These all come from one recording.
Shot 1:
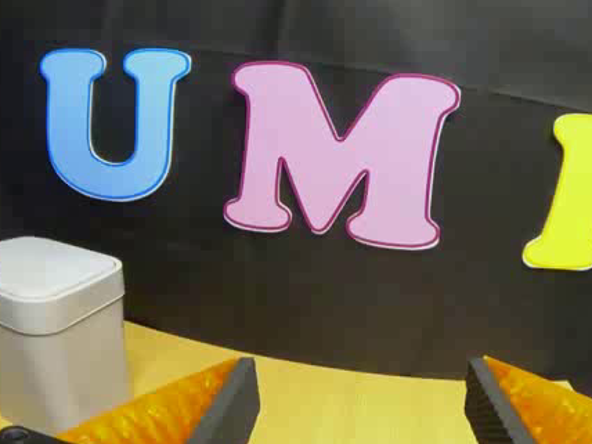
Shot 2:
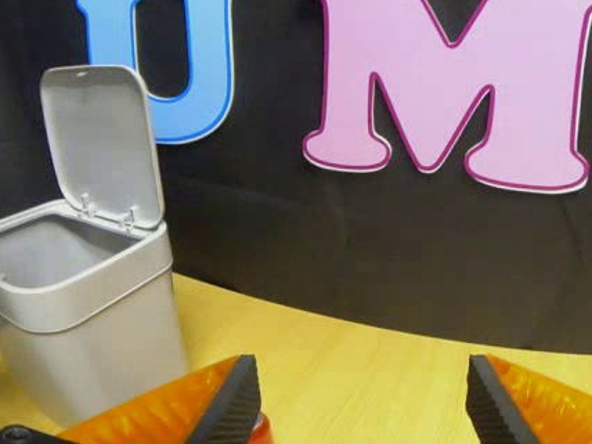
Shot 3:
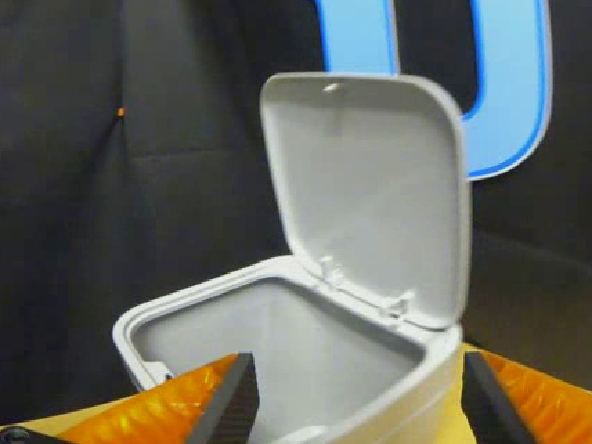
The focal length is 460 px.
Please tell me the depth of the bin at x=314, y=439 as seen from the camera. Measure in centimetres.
I'd say 21.1 centimeters.
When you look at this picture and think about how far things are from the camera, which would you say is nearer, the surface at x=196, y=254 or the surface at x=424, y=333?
It's the surface at x=424, y=333.
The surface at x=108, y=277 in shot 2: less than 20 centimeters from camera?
no
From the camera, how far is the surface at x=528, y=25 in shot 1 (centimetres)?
Roughly 56.3 centimeters.
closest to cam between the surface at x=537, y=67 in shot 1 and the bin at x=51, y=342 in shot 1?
The bin at x=51, y=342 in shot 1, I think.
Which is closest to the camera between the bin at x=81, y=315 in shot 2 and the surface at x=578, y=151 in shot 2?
The bin at x=81, y=315 in shot 2, I think.
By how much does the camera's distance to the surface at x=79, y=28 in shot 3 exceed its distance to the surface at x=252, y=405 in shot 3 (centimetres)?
By about 52.0 centimeters.
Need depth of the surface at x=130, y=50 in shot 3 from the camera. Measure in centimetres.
Roughly 74.1 centimeters.
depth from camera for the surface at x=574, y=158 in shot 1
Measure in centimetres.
61.6 centimeters.
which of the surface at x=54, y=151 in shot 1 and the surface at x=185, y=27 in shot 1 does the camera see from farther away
The surface at x=54, y=151 in shot 1, I'd say.
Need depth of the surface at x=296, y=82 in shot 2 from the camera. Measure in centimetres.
Roughly 53.3 centimeters.
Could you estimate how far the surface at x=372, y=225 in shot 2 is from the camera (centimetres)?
The surface at x=372, y=225 in shot 2 sits about 60.4 centimeters away.
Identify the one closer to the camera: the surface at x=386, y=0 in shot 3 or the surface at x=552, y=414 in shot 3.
That's the surface at x=552, y=414 in shot 3.
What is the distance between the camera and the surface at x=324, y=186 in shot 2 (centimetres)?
Approximately 59.9 centimeters.
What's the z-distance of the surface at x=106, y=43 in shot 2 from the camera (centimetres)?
Estimated at 60.1 centimeters.
